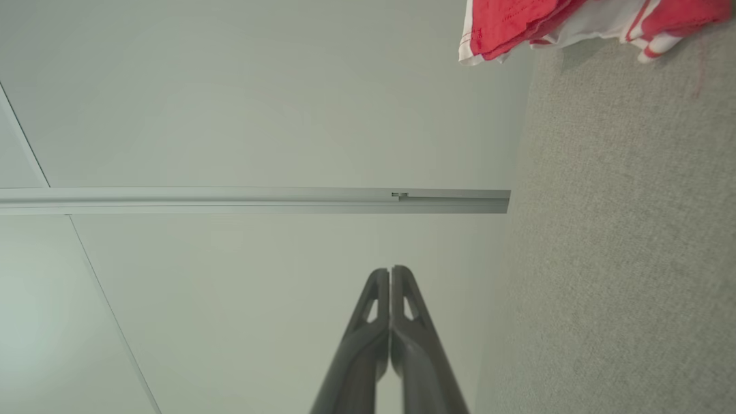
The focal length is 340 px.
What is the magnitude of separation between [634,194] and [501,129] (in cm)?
52.3

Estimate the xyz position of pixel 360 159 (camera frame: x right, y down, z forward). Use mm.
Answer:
(-16, -94, 704)

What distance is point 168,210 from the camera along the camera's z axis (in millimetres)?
766

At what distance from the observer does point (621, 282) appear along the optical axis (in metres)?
0.181

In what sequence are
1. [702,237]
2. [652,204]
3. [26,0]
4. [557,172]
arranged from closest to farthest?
[702,237] < [652,204] < [557,172] < [26,0]

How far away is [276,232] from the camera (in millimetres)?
777

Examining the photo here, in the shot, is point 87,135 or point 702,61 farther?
point 87,135

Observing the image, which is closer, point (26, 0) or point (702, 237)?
point (702, 237)

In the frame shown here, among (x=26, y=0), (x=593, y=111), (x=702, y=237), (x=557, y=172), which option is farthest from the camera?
(x=26, y=0)

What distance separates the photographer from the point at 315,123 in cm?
68.4

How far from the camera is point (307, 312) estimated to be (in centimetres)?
84.6

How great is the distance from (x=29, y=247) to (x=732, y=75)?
117.2cm

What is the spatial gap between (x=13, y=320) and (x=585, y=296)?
1308mm

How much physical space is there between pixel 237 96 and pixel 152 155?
0.227m

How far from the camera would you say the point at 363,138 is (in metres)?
0.689

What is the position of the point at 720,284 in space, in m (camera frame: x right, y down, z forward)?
(0.144, 0.031, 0.124)

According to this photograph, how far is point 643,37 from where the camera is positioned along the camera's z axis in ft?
0.521

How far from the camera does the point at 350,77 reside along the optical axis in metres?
0.652

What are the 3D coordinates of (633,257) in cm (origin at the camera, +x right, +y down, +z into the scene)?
(14.5, 2.7, 17.3)

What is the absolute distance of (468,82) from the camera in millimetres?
642

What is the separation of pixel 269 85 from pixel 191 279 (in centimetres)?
49.8

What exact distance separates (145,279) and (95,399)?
514 mm

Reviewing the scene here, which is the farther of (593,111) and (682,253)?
(593,111)
